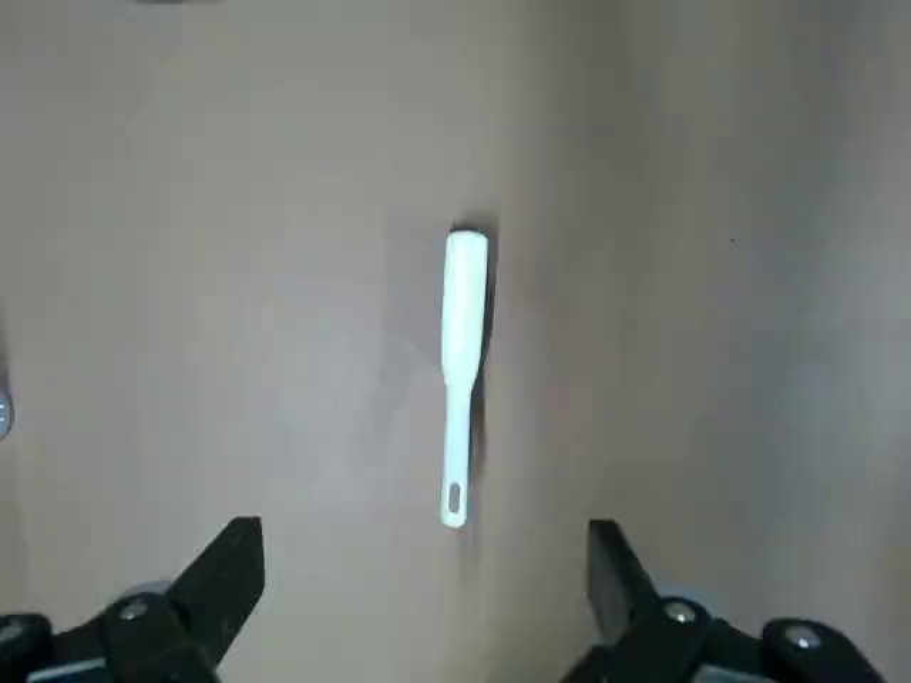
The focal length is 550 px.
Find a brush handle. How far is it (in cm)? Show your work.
Location: (453, 501)
Edges: (453, 527), (459, 393)
Apparent size = sqrt((459 - 453)**2 + (527 - 393)**2) = 134 px
Real size ~ 12.6 cm
Distance = focal length * real size / apparent size = 550 * 12.6 / 134 = 51.7 cm
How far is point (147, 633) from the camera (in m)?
0.092
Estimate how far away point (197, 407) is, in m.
0.589
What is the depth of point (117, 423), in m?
0.592
